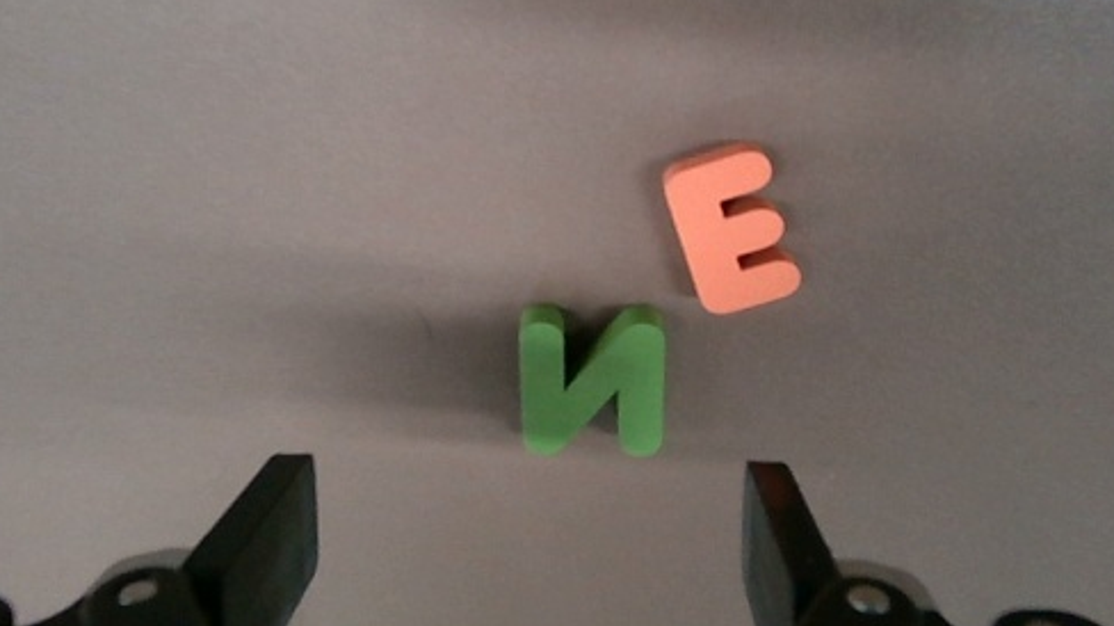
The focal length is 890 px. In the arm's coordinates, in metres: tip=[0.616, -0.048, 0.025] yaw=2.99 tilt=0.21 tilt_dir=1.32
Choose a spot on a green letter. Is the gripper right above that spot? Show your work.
Green letter: at (619, 371)
Where the gripper would land: (538, 436)
Error right in the image ≈ 0.018 m
Error up in the image ≈ 0.016 m
Image right, in the arm's axes = (cos(yaw), sin(yaw)) = (cos(2.99), sin(2.99)) = (-0.989, 0.151)
Image up, in the arm's axes = (-sin(yaw), cos(yaw)) = (-0.151, -0.989)
Move = error right * image right + error up * image up = 0.018 * (-0.989, 0.151) + 0.016 * (-0.151, -0.989) = (-0.020, -0.013) m
New position = tip + move = (0.616, -0.048) + (-0.020, -0.013) = (0.596, -0.061) m
Distance to move = sqrt((-0.020)^2 + (-0.013)^2) = 0.024 m
Lined up (within 0.02 m)? 0.024 >= 0.02, so no
